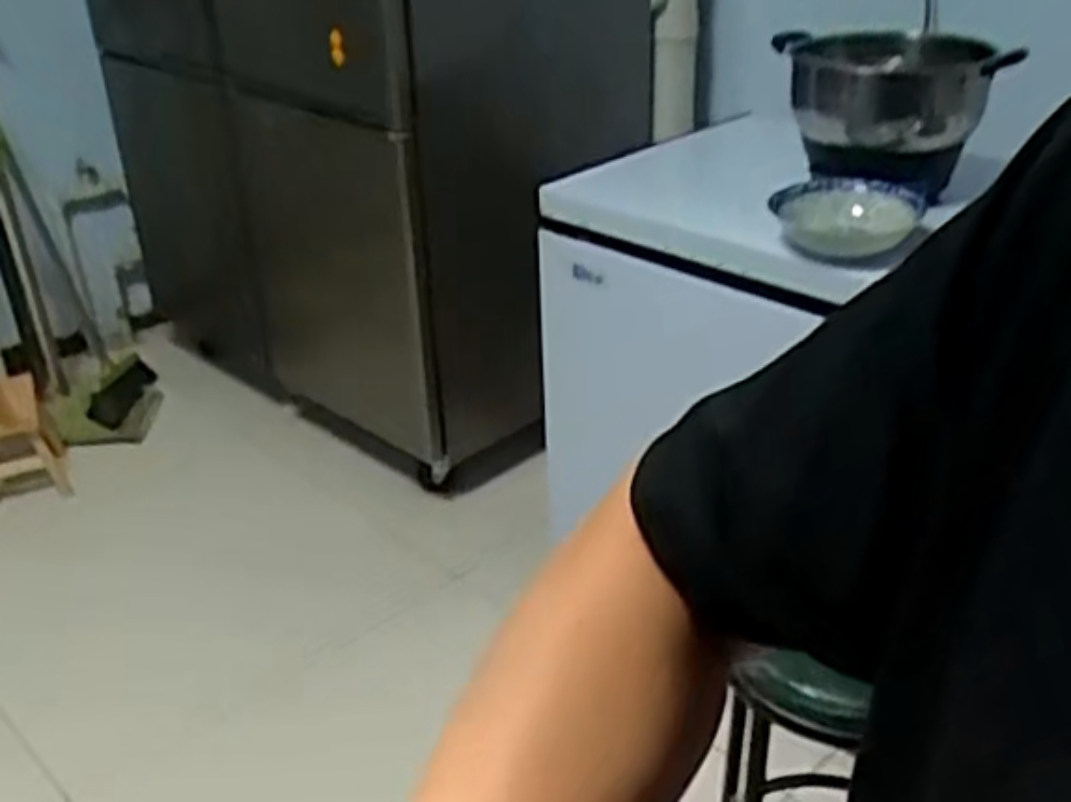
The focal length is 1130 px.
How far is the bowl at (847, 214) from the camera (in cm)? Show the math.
Opposite edges: (767, 205), (924, 214)
True span ≈ 23.5 cm
Span in the image = √((924 - 767)² + (214 - 205)²) = 157 px
Distance = focal length × true span / span in the image = 1130 × 23.5 / 157 = 169.1 cm
